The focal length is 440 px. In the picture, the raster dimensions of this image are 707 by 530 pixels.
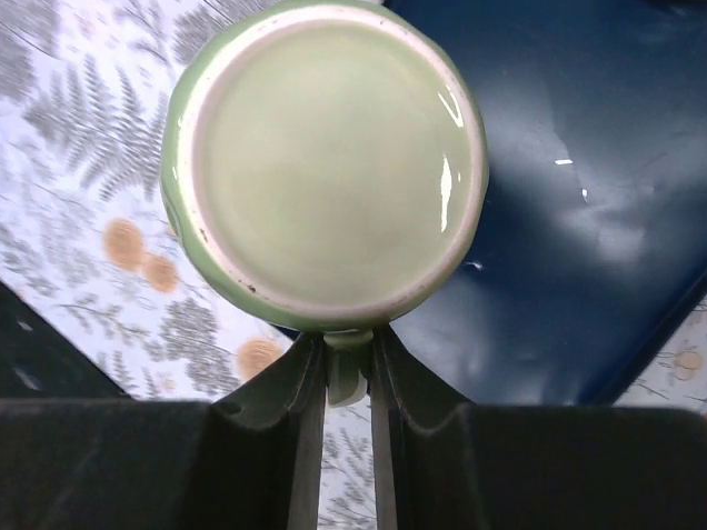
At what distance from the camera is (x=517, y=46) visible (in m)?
0.224

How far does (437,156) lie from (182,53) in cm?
26.4

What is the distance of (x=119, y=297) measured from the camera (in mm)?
350

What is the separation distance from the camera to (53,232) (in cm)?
36.3

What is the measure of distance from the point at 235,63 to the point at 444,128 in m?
0.046

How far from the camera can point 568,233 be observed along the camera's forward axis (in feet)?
0.756

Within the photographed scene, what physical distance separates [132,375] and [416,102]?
354mm

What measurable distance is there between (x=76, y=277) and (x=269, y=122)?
1.149 feet

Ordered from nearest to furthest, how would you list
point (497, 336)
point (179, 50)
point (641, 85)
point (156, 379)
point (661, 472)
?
point (661, 472), point (641, 85), point (497, 336), point (179, 50), point (156, 379)

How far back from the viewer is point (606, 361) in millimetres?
232

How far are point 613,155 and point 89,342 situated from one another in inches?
16.05

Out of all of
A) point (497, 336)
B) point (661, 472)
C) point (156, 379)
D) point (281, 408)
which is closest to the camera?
point (661, 472)

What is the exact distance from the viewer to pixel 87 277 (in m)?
0.359

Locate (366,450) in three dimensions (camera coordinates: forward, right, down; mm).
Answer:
(298, 9, 127)

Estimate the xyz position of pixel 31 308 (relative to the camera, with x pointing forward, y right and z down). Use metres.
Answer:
(0.392, -0.292, 0.039)

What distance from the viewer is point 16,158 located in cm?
36.3

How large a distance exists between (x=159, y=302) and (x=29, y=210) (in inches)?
5.91

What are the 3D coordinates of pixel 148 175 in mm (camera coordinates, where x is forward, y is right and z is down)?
(319, -150, -66)

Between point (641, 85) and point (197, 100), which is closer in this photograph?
point (197, 100)

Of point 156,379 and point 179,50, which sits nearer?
point 179,50

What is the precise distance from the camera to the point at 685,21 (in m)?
0.200

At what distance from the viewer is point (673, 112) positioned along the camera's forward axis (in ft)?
0.678

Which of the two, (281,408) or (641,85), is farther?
(641,85)
